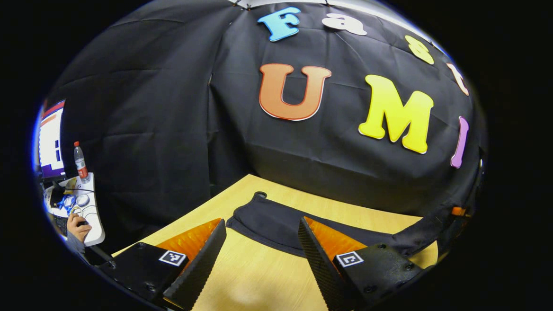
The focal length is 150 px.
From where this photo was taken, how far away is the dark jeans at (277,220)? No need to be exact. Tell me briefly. Approximately 19 inches.
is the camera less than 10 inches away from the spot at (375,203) No.
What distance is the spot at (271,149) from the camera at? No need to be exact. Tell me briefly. I'd say 28 inches.
